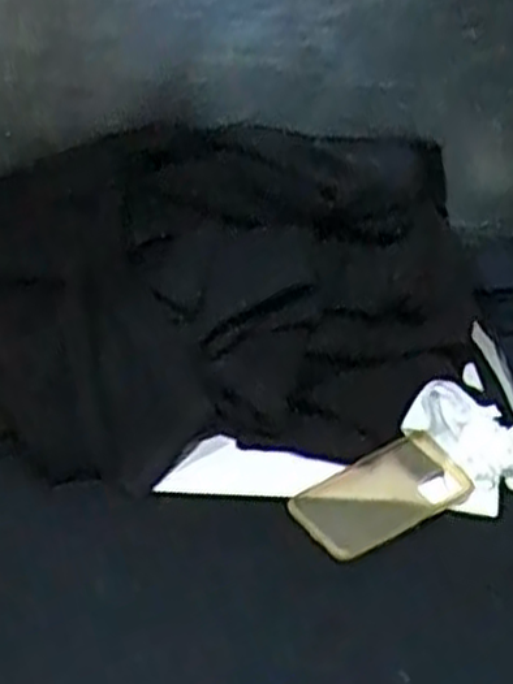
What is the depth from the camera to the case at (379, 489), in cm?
88.6
